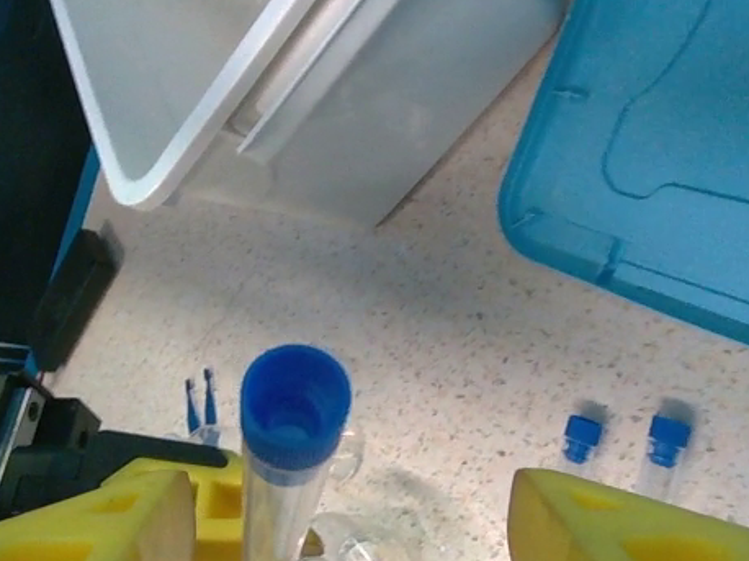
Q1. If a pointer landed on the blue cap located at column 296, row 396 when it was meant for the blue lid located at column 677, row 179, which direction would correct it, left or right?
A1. Right

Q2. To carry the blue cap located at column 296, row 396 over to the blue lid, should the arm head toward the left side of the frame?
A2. No

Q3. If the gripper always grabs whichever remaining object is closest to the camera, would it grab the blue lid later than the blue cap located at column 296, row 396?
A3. Yes

